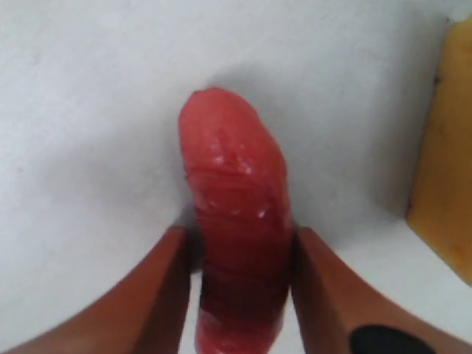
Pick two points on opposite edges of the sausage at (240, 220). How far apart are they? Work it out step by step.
True size ≈ 2.6 cm
Endpoints: (197, 224), (291, 216)
Size in the image = √((291 − 197)² + (224 − 216)²) = 94 px
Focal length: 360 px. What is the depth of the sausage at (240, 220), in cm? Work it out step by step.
Distance from the camera = focal length × true size / size in the image = 360 × 2.6 / 94 = 10.0 cm
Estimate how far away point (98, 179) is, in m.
0.106
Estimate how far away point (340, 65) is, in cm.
10.3
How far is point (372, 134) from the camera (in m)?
0.113
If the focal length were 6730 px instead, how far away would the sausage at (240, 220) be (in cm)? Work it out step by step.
Distance from the camera = focal length × true size / size in the image = 6730 × 2.6 / 94 = 186.1 cm
